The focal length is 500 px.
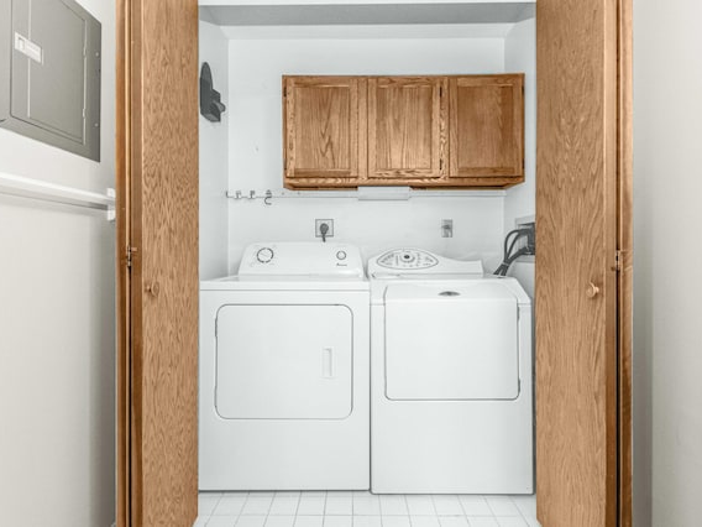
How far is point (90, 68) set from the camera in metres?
1.46

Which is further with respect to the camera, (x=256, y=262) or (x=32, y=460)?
(x=256, y=262)

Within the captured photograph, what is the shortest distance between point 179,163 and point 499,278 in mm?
1530

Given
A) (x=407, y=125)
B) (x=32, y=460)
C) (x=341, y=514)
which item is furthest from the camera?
(x=407, y=125)

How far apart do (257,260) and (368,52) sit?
1385mm

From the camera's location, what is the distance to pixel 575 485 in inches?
58.8

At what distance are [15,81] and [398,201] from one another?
2.07 meters

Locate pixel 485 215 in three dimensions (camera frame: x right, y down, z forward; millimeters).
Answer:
(791, -280, 2938)

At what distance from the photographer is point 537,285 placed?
1876mm

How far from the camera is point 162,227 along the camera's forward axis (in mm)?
1499

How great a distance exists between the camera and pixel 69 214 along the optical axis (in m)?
1.37

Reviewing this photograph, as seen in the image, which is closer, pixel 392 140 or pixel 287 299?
pixel 287 299

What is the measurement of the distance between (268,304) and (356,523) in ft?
3.06

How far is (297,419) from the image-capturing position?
2.13 meters

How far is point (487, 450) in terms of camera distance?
6.90ft

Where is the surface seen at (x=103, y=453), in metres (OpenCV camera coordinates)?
(-0.76, 0.59, 1.56)

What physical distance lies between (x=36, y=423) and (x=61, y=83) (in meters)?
0.86

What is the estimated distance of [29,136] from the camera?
120cm

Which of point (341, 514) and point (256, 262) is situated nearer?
point (341, 514)

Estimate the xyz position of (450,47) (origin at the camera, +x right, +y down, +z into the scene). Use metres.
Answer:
(0.59, -1.27, 2.93)

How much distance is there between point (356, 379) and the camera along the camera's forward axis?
2.13 m

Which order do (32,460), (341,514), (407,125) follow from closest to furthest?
(32,460) < (341,514) < (407,125)

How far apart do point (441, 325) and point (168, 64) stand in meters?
1.41
